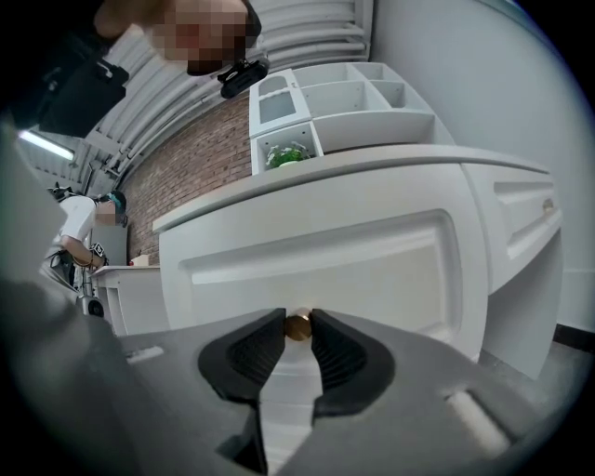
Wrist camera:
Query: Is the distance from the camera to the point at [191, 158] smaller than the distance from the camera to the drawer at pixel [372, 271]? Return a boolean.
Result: false
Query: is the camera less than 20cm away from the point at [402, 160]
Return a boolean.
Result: true
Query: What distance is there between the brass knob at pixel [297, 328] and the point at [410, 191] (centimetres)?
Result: 15.0cm
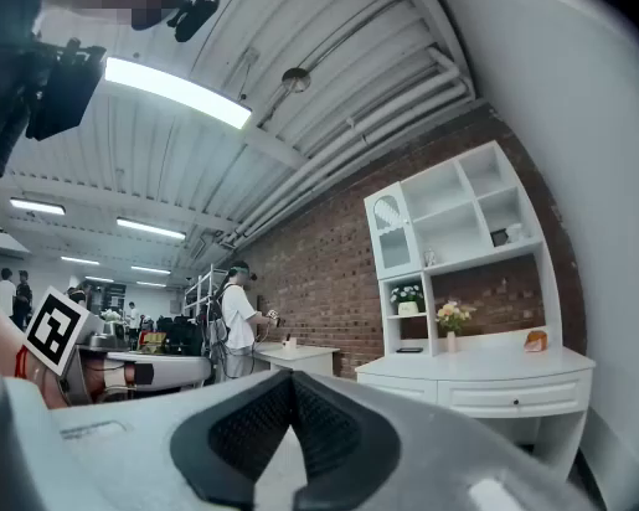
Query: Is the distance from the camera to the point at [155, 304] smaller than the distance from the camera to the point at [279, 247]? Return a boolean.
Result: false
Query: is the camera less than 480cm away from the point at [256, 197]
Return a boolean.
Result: true
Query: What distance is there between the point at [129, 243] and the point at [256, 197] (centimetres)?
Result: 356.4cm
